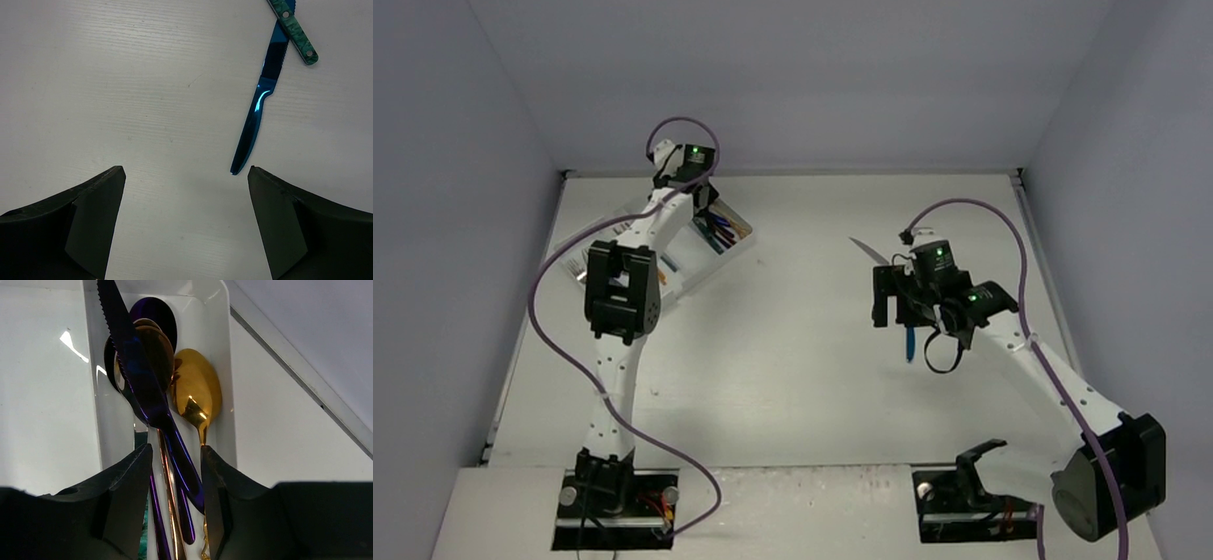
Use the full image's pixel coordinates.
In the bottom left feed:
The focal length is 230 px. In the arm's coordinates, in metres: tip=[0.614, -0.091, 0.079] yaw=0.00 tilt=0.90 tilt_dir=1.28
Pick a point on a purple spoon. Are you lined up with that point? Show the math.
Purple spoon: pixel (154, 310)
Going straight down, the gripper lands at: (160, 442)
Offset right in the image: about -0.008 m
Offset up in the image: about 0.100 m
Image right, in the arm's axes = (cos(yaw), sin(yaw)) = (cos(0.00), sin(0.00)) = (1.000, 0.000)
Image up, in the arm's axes = (-sin(yaw), cos(yaw)) = (0.000, 1.000)
Move = offset right * image right + offset up * image up = -0.008 * (1.000, 0.000) + 0.100 * (0.000, 1.000) = (-0.008, 0.100) m
Goal = tip + move = (0.614, -0.091) + (-0.008, 0.100) = (0.606, 0.009) m
Distance to move = sqrt((-0.008)^2 + 0.100^2) = 0.100 m
Lined up (within 0.02 m)? 0.100 >= 0.02, so no
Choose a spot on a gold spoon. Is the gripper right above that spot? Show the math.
Gold spoon: pixel (197, 391)
Going straight down, the gripper lands at: (160, 442)
Offset right in the image: about 0.028 m
Offset up in the image: about 0.042 m
Image right, in the arm's axes = (cos(yaw), sin(yaw)) = (cos(0.00), sin(0.00)) = (1.000, 0.000)
Image up, in the arm's axes = (-sin(yaw), cos(yaw)) = (0.000, 1.000)
Move = offset right * image right + offset up * image up = 0.028 * (1.000, 0.000) + 0.042 * (0.000, 1.000) = (0.028, 0.042) m
Goal = tip + move = (0.614, -0.091) + (0.028, 0.042) = (0.642, -0.049) m
Distance to move = sqrt(0.028^2 + 0.042^2) = 0.050 m
Lined up (within 0.02 m)? 0.050 >= 0.02, so no
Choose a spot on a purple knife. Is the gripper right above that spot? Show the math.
Purple knife: pixel (146, 391)
Going straight down, the gripper lands at: (160, 442)
Offset right in the image: about -0.018 m
Offset up in the image: about 0.038 m
Image right, in the arm's axes = (cos(yaw), sin(yaw)) = (cos(0.00), sin(0.00)) = (1.000, 0.000)
Image up, in the arm's axes = (-sin(yaw), cos(yaw)) = (0.000, 1.000)
Move = offset right * image right + offset up * image up = -0.018 * (1.000, 0.000) + 0.038 * (0.000, 1.000) = (-0.018, 0.038) m
Goal = tip + move = (0.614, -0.091) + (-0.018, 0.038) = (0.596, -0.053) m
Distance to move = sqrt((-0.018)^2 + 0.038^2) = 0.042 m
Lined up (within 0.02 m)? 0.042 >= 0.02, so no
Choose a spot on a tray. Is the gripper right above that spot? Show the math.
Tray: pixel (226, 367)
Going straight down, the gripper lands at: (160, 442)
Offset right in the image: about 0.048 m
Offset up in the image: about 0.060 m
Image right, in the arm's axes = (cos(yaw), sin(yaw)) = (cos(0.00), sin(0.00)) = (1.000, 0.000)
Image up, in the arm's axes = (-sin(yaw), cos(yaw)) = (0.000, 1.000)
Move = offset right * image right + offset up * image up = 0.048 * (1.000, 0.000) + 0.060 * (0.000, 1.000) = (0.048, 0.060) m
Goal = tip + move = (0.614, -0.091) + (0.048, 0.060) = (0.662, -0.031) m
Distance to move = sqrt(0.048^2 + 0.060^2) = 0.077 m
Lined up (within 0.02 m)? 0.077 >= 0.02, so no
